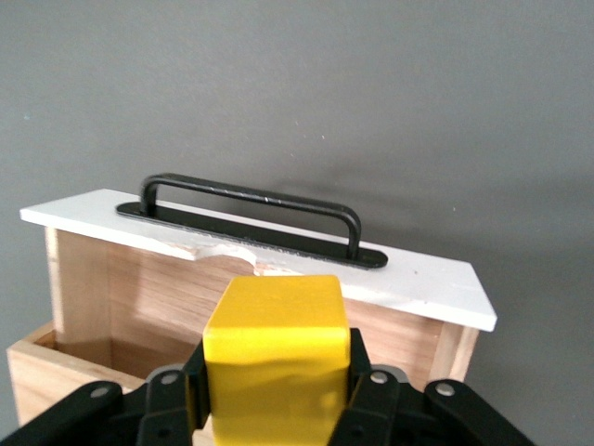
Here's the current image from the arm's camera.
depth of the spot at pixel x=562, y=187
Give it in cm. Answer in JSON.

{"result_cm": 33.1}

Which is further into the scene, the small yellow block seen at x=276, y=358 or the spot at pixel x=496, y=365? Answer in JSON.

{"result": "spot at pixel x=496, y=365"}

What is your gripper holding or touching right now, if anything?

My gripper is holding a yellow block.

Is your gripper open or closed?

It's closed around an object, which keeps the fingers apart.

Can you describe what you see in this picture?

I see a yellow block between my black gripper fingers, in front of a wooden box or drawer with a chipped white top and a black handle, against a plain grey background.

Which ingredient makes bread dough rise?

Yeast

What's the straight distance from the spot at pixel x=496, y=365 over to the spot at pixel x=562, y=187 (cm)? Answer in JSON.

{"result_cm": 20.6}

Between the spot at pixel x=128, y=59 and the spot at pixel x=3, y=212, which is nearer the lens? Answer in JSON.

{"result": "spot at pixel x=128, y=59"}

